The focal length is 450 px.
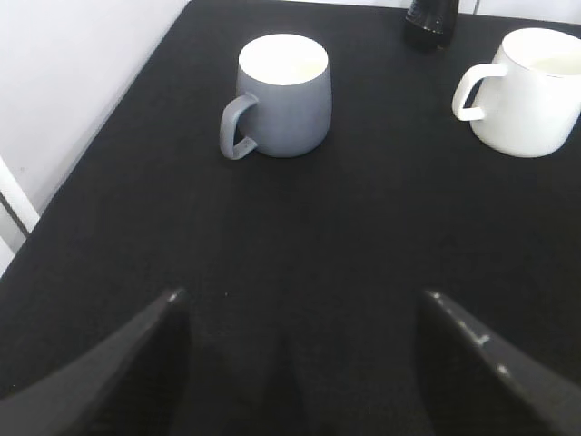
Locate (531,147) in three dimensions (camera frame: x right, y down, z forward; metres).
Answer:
(0.212, -0.049, 0.397)

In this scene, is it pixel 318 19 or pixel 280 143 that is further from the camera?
pixel 318 19

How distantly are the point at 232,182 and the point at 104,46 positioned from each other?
21.3 centimetres

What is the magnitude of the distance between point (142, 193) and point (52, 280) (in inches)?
3.58

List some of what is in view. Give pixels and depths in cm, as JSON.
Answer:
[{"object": "white cup", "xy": [531, 90], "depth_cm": 37.4}]

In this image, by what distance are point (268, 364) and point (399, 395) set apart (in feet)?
0.26

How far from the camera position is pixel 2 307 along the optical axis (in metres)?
0.29

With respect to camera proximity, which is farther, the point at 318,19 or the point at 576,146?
the point at 318,19

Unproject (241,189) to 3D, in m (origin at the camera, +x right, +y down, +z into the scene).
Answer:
(-0.041, -0.011, 0.365)

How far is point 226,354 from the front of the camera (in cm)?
27.3

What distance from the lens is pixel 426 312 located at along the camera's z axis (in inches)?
4.19

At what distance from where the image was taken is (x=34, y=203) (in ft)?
1.29

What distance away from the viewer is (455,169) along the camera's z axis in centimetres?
38.6

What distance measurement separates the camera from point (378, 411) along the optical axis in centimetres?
25.3

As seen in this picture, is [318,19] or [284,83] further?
[318,19]

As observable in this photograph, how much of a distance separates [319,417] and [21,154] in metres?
0.31

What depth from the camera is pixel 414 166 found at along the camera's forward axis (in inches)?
15.25

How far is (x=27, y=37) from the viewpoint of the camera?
35.8 centimetres
